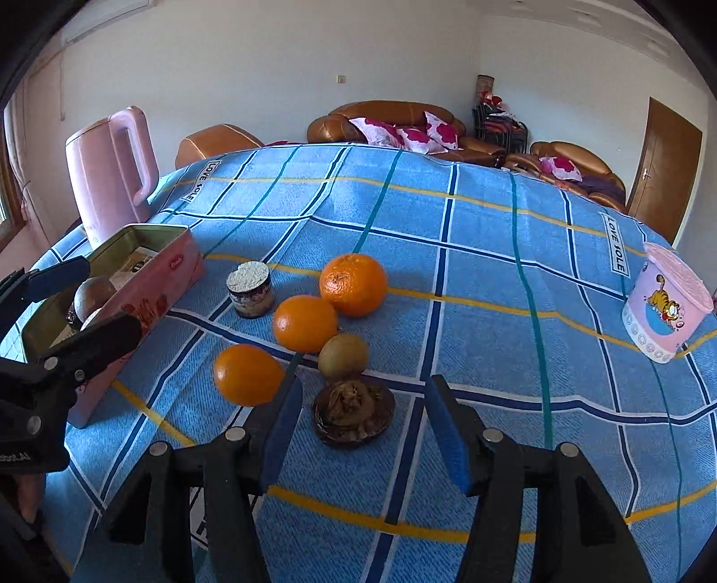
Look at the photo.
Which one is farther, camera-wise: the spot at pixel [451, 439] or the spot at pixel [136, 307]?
the spot at pixel [136, 307]
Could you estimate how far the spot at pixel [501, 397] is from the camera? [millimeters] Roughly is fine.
approximately 138 mm
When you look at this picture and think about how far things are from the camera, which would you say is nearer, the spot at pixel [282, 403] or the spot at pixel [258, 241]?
the spot at pixel [282, 403]
